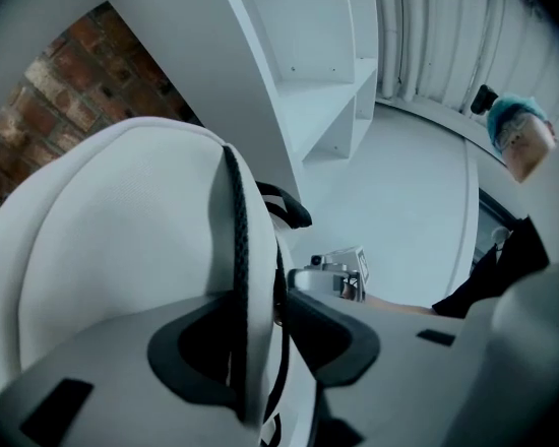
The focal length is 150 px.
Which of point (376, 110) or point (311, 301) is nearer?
point (311, 301)

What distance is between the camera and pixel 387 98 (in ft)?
2.791

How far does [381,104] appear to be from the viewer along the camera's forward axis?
3.579 feet

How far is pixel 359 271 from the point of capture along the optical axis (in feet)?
0.693

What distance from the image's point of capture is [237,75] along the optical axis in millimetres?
132

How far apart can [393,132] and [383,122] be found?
0.469 feet

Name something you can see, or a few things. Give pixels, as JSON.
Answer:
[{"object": "shoulder strap", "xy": [246, 262]}]

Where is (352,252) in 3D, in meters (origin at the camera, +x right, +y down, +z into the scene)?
(0.112, 0.045, 0.226)

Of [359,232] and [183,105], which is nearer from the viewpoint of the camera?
[183,105]

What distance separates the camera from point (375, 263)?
0.681 meters

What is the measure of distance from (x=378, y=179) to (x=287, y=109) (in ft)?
2.599

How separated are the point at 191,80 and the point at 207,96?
1.60 inches

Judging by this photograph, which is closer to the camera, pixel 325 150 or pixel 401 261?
pixel 325 150

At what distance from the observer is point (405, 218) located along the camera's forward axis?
28.21 inches

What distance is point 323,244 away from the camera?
78.7 centimetres

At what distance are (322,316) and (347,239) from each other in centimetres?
76.3

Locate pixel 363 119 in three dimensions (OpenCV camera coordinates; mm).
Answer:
(417, -499, 614)

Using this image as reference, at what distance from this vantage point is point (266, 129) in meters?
0.202
